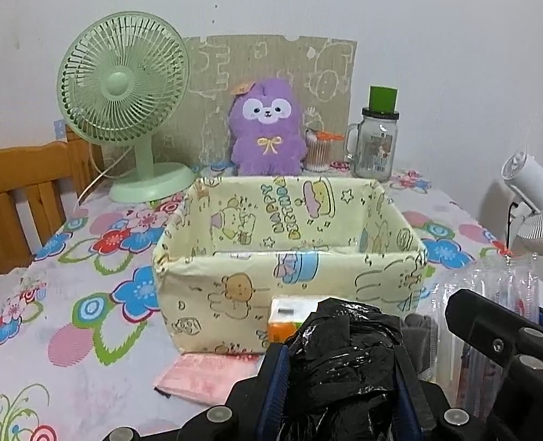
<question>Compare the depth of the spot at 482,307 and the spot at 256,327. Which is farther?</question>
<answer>the spot at 256,327</answer>
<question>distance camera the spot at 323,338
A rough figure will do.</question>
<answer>~114 millimeters</answer>
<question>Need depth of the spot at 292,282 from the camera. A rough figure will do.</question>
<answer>~215 millimeters</answer>
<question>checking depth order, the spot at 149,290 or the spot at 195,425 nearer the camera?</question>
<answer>the spot at 195,425</answer>
